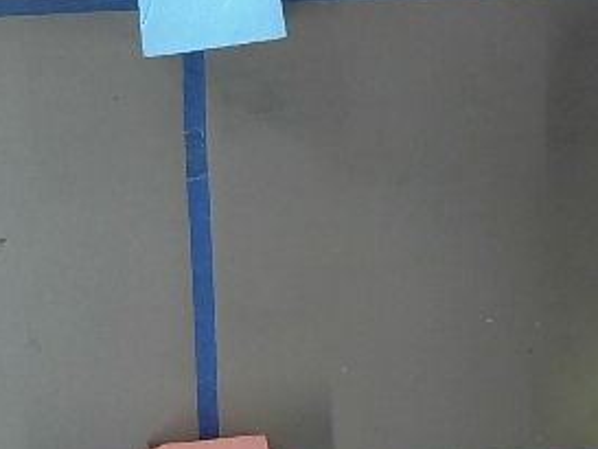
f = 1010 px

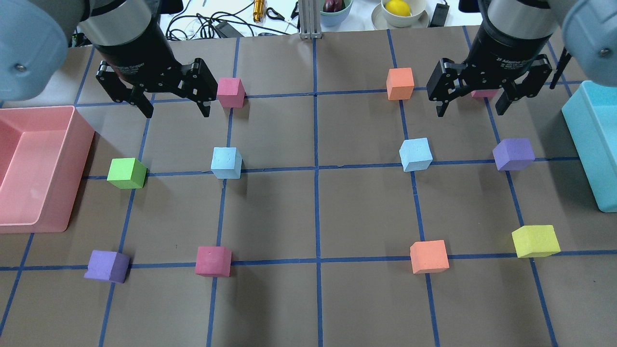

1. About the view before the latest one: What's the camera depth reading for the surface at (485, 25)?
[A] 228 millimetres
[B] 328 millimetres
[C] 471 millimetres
[C]
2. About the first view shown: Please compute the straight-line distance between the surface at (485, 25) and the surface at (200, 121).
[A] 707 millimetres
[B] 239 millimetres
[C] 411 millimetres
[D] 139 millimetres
[D]
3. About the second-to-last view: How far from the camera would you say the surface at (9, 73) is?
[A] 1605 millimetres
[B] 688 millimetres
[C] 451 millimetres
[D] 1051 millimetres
[C]
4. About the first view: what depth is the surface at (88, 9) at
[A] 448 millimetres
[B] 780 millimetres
[A]
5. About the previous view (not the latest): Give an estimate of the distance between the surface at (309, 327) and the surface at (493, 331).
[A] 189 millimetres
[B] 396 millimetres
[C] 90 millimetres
[C]
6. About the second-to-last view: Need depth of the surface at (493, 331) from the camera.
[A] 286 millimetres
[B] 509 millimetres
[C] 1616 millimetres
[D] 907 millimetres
[B]
